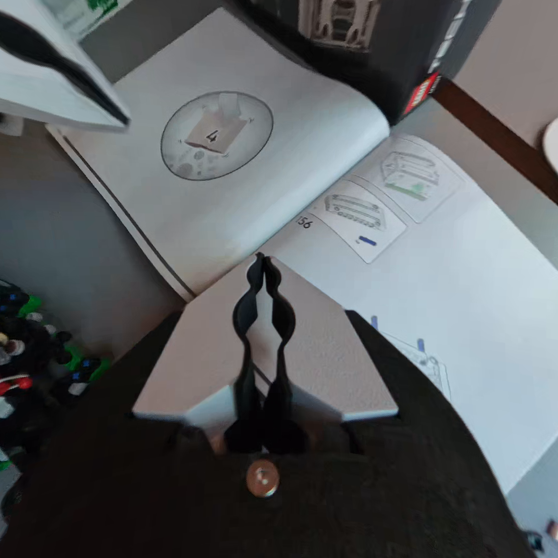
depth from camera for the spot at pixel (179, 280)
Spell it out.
seventeen centimetres
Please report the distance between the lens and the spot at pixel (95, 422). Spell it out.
six centimetres
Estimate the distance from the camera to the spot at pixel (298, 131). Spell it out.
nineteen centimetres
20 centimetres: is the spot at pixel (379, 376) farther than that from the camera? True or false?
false
